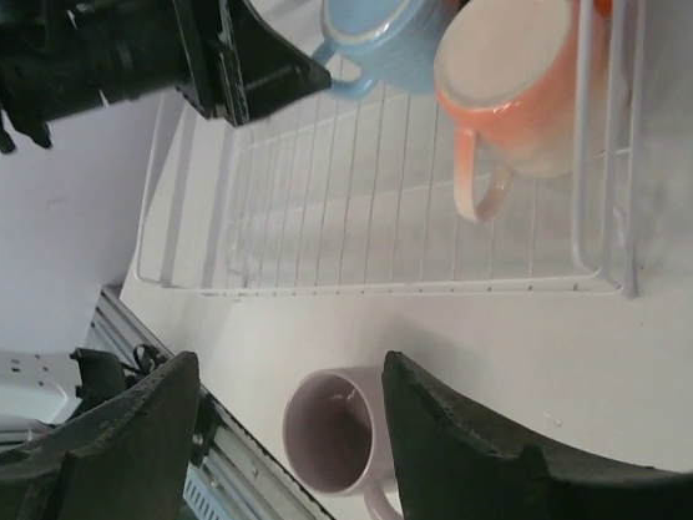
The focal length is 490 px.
> When the light blue mug at [389, 38] is spotted after the orange cup at [506, 59] during a straight side-to-side glance across the photo, toward which side, right or left, is the glance moving?
Options: right | left
left
> If a tool must reach the orange cup at [506, 59] from the side not facing the light blue mug at [389, 38], is that right or left, from the camera's view?
Options: left | right
right
> Which side of the photo, top or bottom, should a crop start from so that the lilac-pink mug at [337, 445] disappears before the light blue mug at [389, 38]?
Options: bottom | top
bottom
